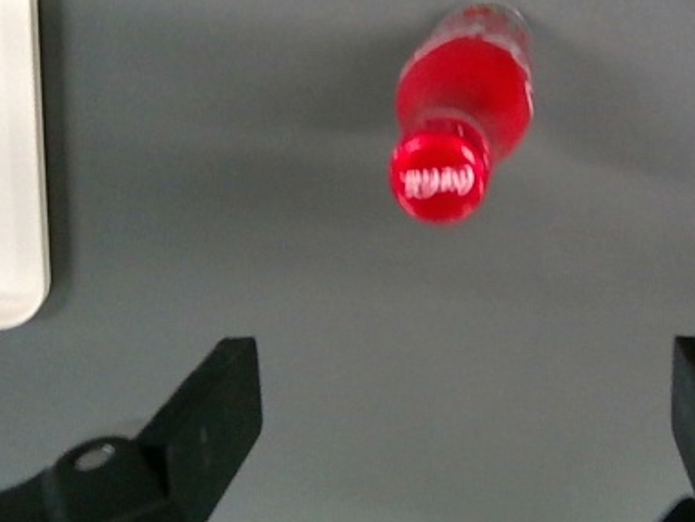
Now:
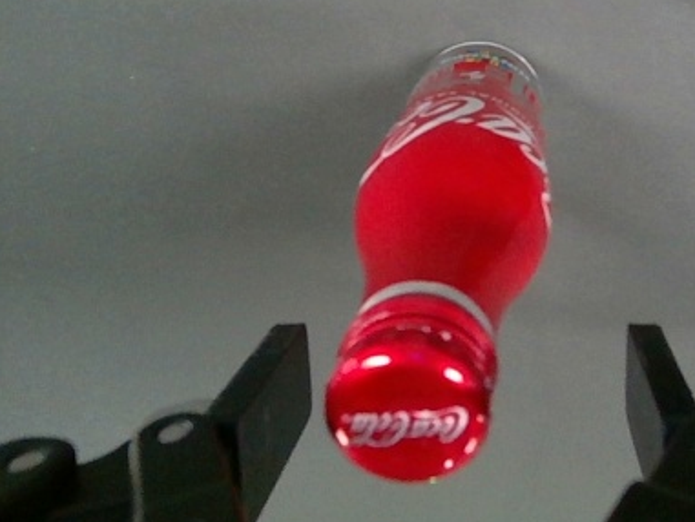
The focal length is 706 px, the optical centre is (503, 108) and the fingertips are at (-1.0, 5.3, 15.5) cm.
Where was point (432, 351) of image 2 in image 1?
[453, 137]
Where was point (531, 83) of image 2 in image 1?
[523, 27]
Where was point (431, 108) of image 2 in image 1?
[448, 32]
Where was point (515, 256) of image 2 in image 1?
[506, 114]
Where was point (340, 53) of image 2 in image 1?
[376, 9]
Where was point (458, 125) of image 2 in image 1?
[468, 38]
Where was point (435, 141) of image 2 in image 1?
[451, 44]
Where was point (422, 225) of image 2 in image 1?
[445, 84]
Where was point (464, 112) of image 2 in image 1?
[471, 32]
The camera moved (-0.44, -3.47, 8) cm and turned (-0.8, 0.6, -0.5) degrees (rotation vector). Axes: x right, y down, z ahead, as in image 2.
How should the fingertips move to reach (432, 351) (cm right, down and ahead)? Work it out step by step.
Same point in image 1: (453, 137)
Lens distortion: small
Without the rotation = (453, 137) rotated by (0.8, -0.6, 0.5) degrees = (445, 127)
Shift in y = 127 − 351 = -224 px
Pixels from centre = 127 − 108 = 19 px
Depth = (focal length × move down − pixels from centre × move ahead) ÷ shift = (706 × (-3.47) − 19 × 8) ÷ (-224) = (-2449.82 − 152) ÷ (-224) = -2601.82 ÷ (-224) = 11.6 cm
Right of the camera = (x − centre x) × depth ÷ focal length = (432 − 503) × 11.6 ÷ 706 = -1.2 cm
Down from the camera = (y − centre y) × depth ÷ focal length = (351 − 108) × 11.6 ÷ 706 = 4.0 cm
Offset = (right, down, depth) − fingertips = (-1.2, 4.0, 11.6) − (-1.0, 5.3, 15.5) = (-0.2, -1.3, -3.9) cm
Between the fingers? no
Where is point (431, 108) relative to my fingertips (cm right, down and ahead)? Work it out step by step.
Same point in image 1: (448, 32)
Lens distortion: small
Without the rotation = (448, 32) rotated by (0.8, -0.6, 0.5) degrees = (441, 21)
Shift in y = 21 − 108 = -87 px
Pixels from centre = 21 − 108 = -87 px
Depth = (focal length × move down − pixels from centre × move ahead) ÷ shift = (706 × (-3.47) − (-87) × 8) ÷ (-87) = (-2449.82 − (-696)) ÷ (-87) = -1753.82 ÷ (-87) = 20.2 cm
Right of the camera = (x − centre x) × depth ÷ focal length = (431 − 503) × 20.2 ÷ 706 = -2.1 cm
Down from the camera = (y − centre y) × depth ÷ focal length = (108 − 108) × 20.2 ÷ 706 = 0.0 cm
Offset = (right, down, depth) − fingertips = (-2.1, 0.0, 20.2) − (-1.0, 5.3, 15.5) = (-1.1, -5.3, 4.7) cm
Between the fingers? no
